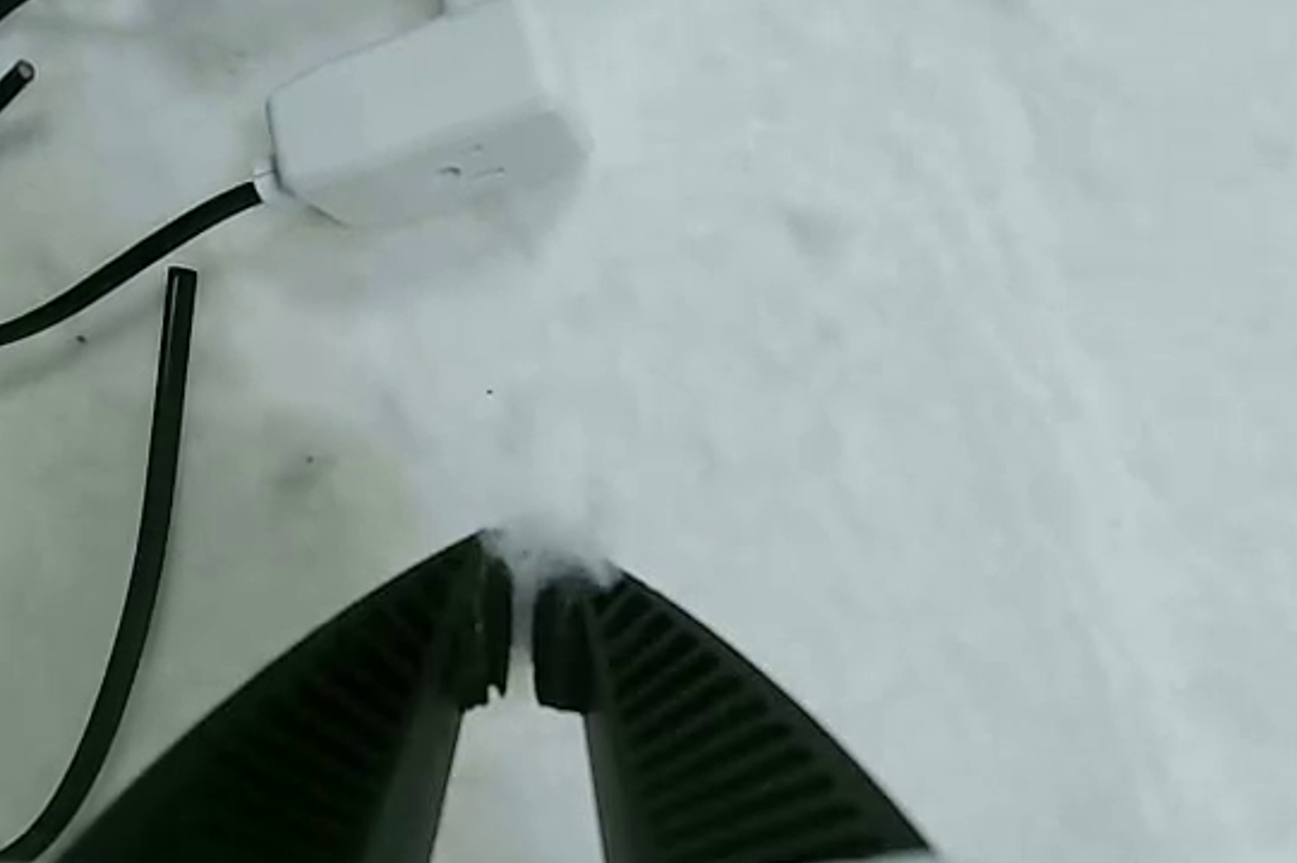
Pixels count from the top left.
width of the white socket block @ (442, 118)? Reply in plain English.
3.0 cm or so.
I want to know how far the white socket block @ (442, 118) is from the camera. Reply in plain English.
17.3 cm.
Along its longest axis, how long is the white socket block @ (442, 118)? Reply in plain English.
It comes to about 4.9 cm.
